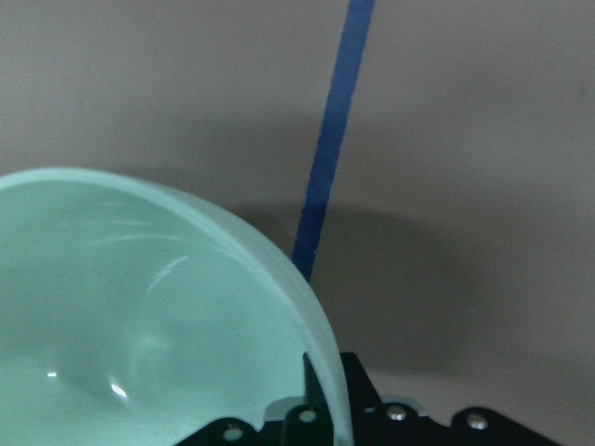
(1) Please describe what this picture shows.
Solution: The picture shows a pale green, rounded, bowl-like object close to the camera, with black gripper parts at the bottom edge and a greyish surface marked by a blue stripe.
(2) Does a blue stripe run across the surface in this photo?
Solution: Yes, a blue stripe runs across the surface.
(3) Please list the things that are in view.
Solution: Pale green bowl-like object, black gripper, blue stripe, greyish surface
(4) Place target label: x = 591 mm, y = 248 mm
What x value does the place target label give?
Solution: 591 mm
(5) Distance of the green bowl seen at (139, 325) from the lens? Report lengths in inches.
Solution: 7.4 in
